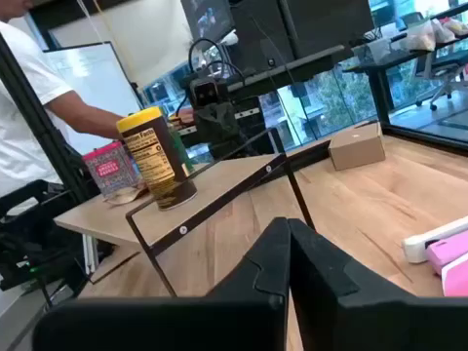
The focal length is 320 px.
[request] In the approach direction, what's the distance between the fingertips and the black frame bar @ (225, 198)? Tell me briefly.
[reply] 18.6 centimetres.
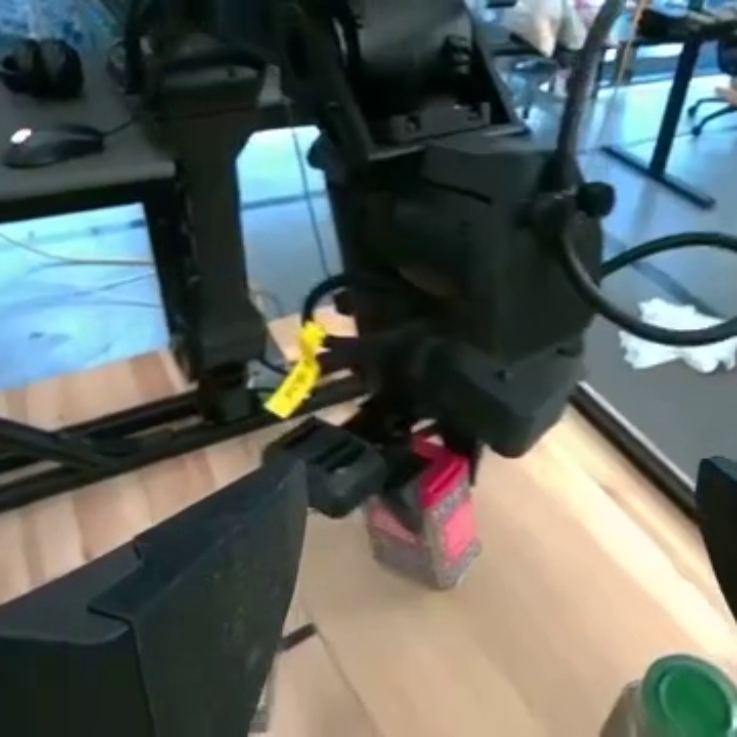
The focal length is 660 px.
[request] In the approach direction, what's the distance between the fingertips and the green-lidded jar? Tell me briefly.
[reply] 11.7 centimetres.
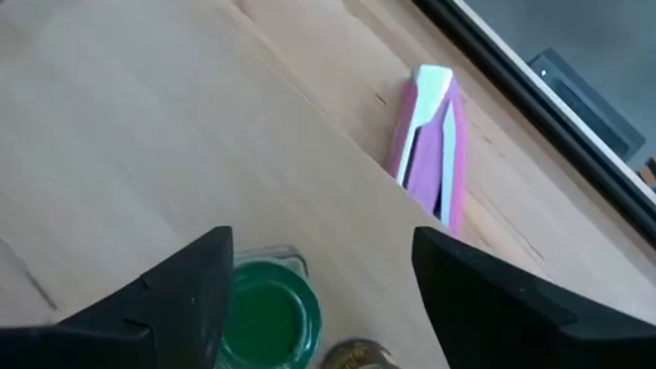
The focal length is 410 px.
[request] In the approach direction, what's the distance between the fingertips and the green-lidded jar @ (272, 329)? Tell me briefly.
[reply] 1.9 centimetres.
